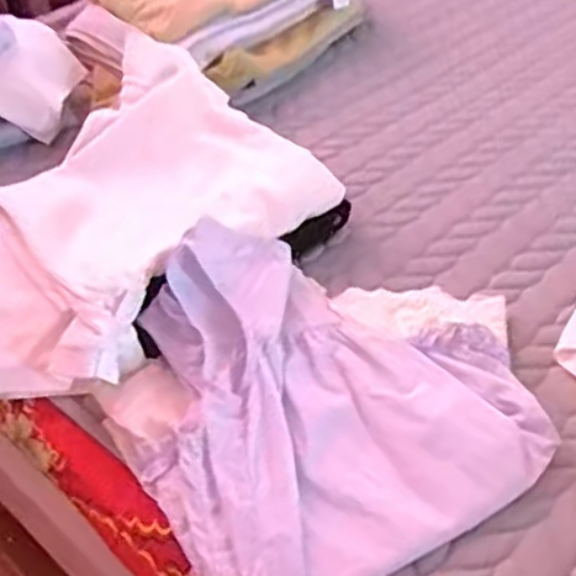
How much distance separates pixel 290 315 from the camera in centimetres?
57.8

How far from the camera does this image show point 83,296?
615mm

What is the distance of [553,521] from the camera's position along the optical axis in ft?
1.615

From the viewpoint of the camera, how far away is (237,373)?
0.551 meters

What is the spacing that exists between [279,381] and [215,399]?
45 mm

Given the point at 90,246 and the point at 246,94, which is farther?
the point at 246,94

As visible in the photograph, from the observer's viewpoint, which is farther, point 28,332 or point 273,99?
point 273,99

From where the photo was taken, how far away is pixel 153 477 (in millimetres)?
532

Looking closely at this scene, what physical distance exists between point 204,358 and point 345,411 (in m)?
0.108

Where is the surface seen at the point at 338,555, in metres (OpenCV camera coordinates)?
(0.031, 0.164, 0.481)

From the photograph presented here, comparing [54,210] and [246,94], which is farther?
[246,94]

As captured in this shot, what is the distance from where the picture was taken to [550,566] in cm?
47.2

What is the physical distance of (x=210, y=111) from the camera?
0.810 m

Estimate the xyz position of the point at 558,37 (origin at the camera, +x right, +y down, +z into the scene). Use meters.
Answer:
(0.338, -0.310, 1.048)

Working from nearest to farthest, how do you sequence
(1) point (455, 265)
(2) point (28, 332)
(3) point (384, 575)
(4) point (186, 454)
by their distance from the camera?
(3) point (384, 575) < (4) point (186, 454) < (2) point (28, 332) < (1) point (455, 265)

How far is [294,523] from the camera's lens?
1.614 ft

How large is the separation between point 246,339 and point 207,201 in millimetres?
192

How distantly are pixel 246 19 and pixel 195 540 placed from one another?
2.143ft

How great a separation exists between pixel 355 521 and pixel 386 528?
0.064 feet

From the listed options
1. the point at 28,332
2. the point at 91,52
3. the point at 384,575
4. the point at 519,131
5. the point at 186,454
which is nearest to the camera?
the point at 384,575

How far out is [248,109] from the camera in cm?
88.9

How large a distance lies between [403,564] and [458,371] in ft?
0.461

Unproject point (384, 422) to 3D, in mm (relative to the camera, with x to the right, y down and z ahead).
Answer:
(63, 89, 528)
